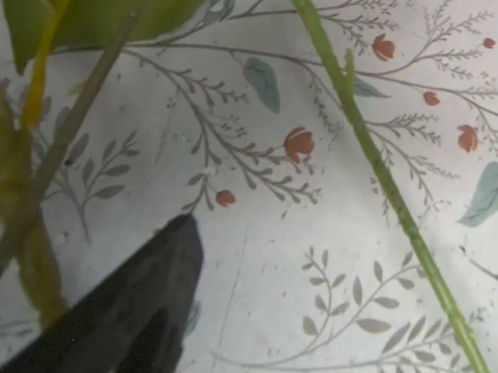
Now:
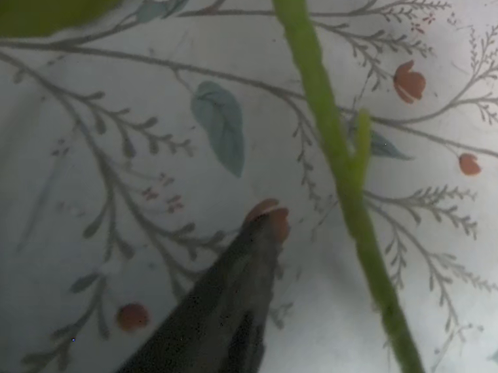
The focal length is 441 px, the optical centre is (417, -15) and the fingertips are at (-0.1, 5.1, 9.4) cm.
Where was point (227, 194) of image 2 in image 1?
[272, 125]
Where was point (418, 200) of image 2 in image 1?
[397, 123]
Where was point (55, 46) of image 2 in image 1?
[159, 44]
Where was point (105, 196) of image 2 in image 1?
[200, 129]
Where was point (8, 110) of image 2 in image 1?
[139, 83]
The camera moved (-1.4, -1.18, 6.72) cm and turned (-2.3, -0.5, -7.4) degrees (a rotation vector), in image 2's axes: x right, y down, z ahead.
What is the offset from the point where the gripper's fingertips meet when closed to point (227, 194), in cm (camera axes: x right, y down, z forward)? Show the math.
Match in image 1: (272, 125)
Lens distortion: small
With the camera's turn undone = (272, 125) rotated by (2.3, 0.5, 7.4) degrees = (262, 86)
Shift in y = 86 - 194 = -108 px
Pixels from centre = 86 - (-15) = 101 px
Depth = (focal length * move down - pixels from centre * move ahead) / shift = (441 * (-1.18) - 101 * 6.72) / (-108) = (-520.38 - 678.72) / (-108) = -1199.1 / (-108) = 11.1 cm
Right of the camera ~ -4.8 cm
Down from the camera ~ 4.9 cm
From the fingertips = (right, down, depth) - fingertips = (-4.8, 4.9, 11.1) - (-0.1, 5.1, 9.4) = (-4.7, -0.2, 1.7) cm
Would closing now pinch that exact spot? no
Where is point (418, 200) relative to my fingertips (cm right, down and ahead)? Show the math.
Match in image 1: (397, 123)
Lens distortion: small
With the camera's turn undone = (397, 123) rotated by (2.3, 0.5, 7.4) degrees = (385, 100)
Shift in y = 100 - 200 = -100 px
Pixels from centre = 100 - (-15) = 115 px
Depth = (focal length * move down - pixels from centre * move ahead) / shift = (441 * (-1.18) - 115 * 6.72) / (-100) = (-520.38 - 772.8) / (-100) = -1293.18 / (-100) = 12.9 cm
Right of the camera ~ 0.0 cm
Down from the camera ~ 5.9 cm
From the fingertips = (right, down, depth) - fingertips = (0.0, 5.9, 12.9) - (-0.1, 5.1, 9.4) = (0.1, 0.8, 3.5) cm
Would closing now pinch that exact spot? no
